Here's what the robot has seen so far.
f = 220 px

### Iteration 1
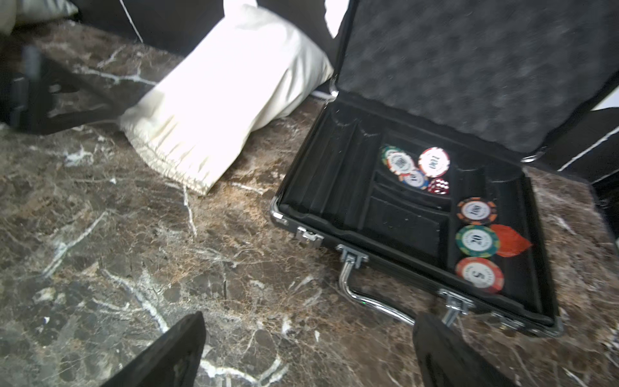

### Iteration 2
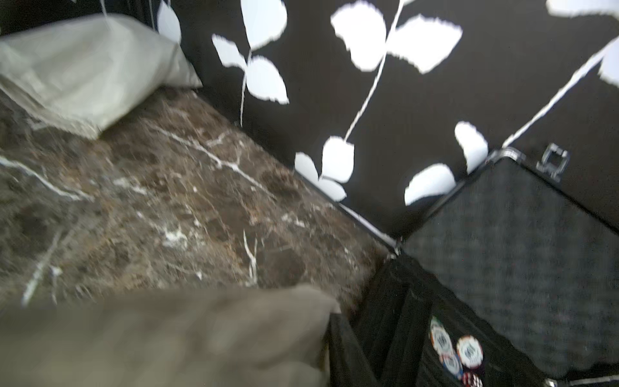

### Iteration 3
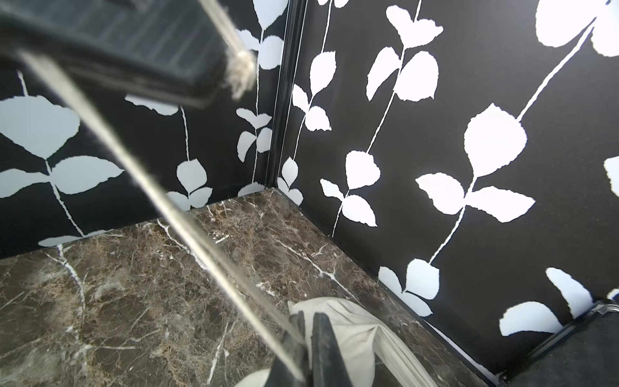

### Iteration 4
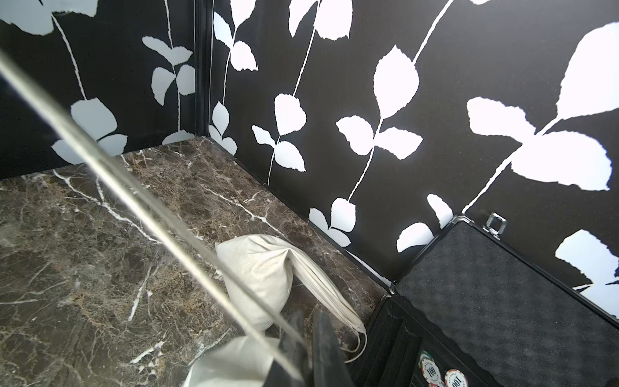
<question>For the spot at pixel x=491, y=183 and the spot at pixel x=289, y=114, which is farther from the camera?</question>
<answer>the spot at pixel x=289, y=114</answer>
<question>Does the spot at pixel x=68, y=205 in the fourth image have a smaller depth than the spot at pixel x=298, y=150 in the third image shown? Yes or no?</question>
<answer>yes</answer>
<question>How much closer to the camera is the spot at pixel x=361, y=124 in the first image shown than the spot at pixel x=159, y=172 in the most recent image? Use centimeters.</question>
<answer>19.9 cm</answer>
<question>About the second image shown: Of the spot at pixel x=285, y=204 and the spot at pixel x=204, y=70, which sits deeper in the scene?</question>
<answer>the spot at pixel x=204, y=70</answer>
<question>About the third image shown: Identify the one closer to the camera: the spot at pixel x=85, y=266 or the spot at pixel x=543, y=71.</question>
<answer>the spot at pixel x=543, y=71</answer>
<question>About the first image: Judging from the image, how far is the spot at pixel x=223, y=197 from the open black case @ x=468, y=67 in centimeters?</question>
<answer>33.6 cm</answer>
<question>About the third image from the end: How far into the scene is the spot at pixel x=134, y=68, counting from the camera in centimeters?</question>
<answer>38.1 cm</answer>
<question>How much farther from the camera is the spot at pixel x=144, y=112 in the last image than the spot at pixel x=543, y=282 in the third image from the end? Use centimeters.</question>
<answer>27.5 cm</answer>
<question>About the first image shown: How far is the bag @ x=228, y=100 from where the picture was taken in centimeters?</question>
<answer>27.6 cm</answer>
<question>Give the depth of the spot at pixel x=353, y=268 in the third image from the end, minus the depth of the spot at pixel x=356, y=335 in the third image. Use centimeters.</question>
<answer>8.5 cm</answer>
